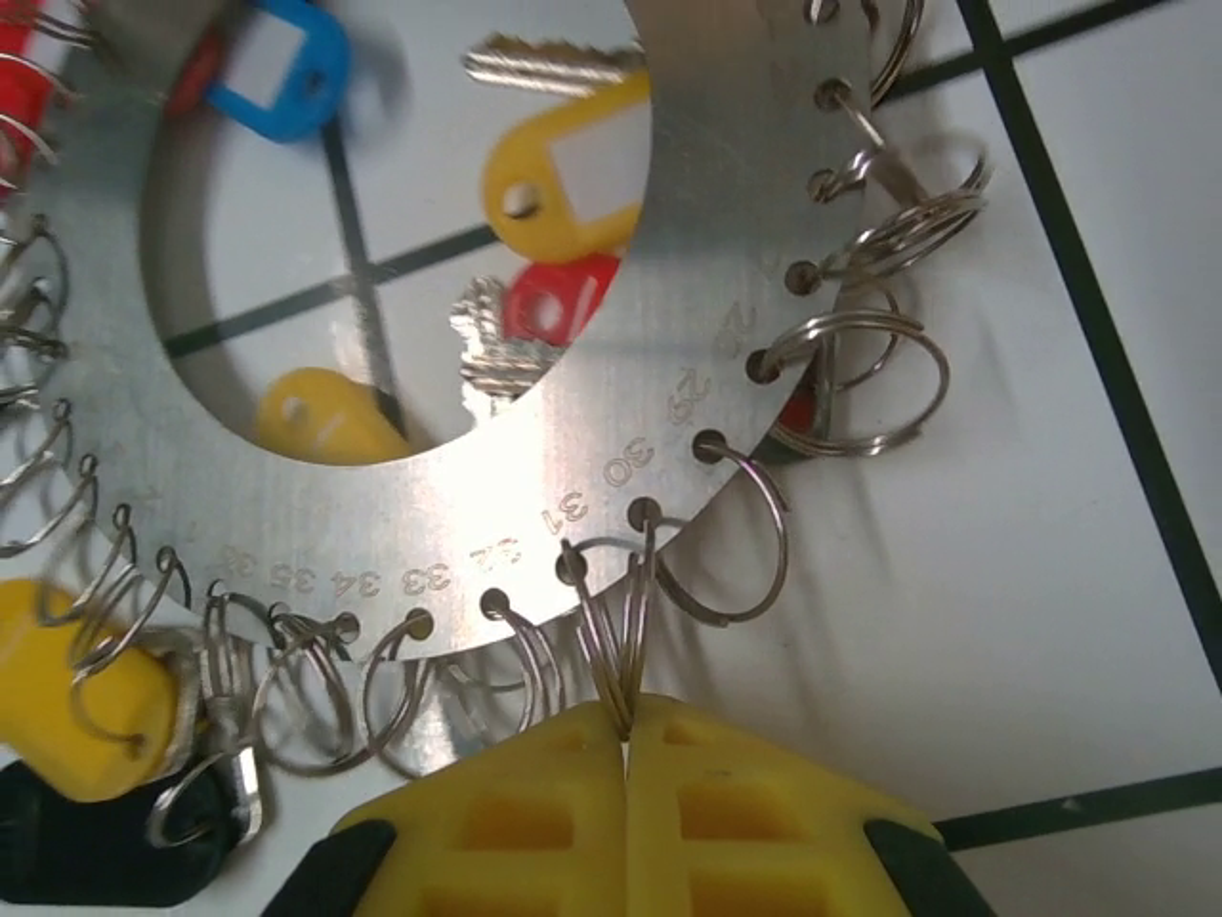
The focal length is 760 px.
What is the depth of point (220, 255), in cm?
12.9
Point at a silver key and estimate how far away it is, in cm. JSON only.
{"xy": [558, 67], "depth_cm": 11.8}
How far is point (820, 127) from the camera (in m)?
0.095
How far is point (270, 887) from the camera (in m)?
0.115
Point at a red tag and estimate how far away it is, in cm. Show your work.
Position in the image: (554, 300)
Opposite edges: (551, 343), (565, 264)
Size in the image = √((565 - 551)² + (343 - 264)²) = 80 px
True size ≈ 1.2 cm
Depth = focal length · true size / size in the image = 760 · 1.2 / 80 = 11.4 cm
